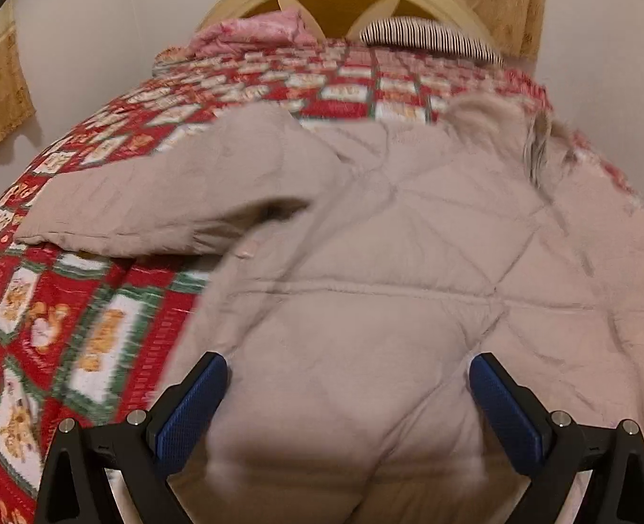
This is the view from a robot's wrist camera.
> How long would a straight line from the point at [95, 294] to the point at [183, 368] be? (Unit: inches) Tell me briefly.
4.6 inches
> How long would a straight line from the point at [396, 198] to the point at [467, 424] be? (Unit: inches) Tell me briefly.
5.2 inches
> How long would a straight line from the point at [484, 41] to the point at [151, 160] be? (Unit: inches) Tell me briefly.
66.6 inches
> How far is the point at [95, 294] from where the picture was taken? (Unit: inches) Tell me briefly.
The depth is 6.4 inches.
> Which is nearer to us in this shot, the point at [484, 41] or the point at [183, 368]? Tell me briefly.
Going with the point at [183, 368].
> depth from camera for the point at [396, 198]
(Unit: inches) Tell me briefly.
Its depth is about 6.8 inches.
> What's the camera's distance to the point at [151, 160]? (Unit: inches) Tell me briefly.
Roughly 10.4 inches from the viewpoint.
